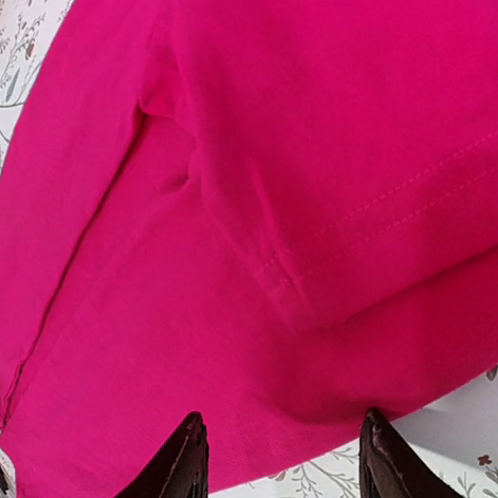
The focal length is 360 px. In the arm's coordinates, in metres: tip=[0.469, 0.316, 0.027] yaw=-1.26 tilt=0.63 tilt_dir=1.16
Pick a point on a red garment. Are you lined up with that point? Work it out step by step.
Red garment: at (287, 211)
Where the gripper would land if lowered straight down: (297, 412)
Error right in the image ≈ 0.004 m
Error up in the image ≈ 0.060 m
Image right, in the arm's axes = (cos(yaw), sin(yaw)) = (cos(-1.26), sin(-1.26)) = (0.306, -0.952)
Image up, in the arm's axes = (-sin(yaw), cos(yaw)) = (0.952, 0.306)
Move = error right × image right + error up × image up = 0.004 × (0.306, -0.952) + 0.060 × (0.952, 0.306) = (0.058, 0.015) m
New position = tip + move = (0.469, 0.316) + (0.058, 0.015) = (0.527, 0.331) m
Distance to move = √(0.058² + 0.015²) = 0.060 m
Lined up (within 0.02 m)? 0.060 ≥ 0.02, so no
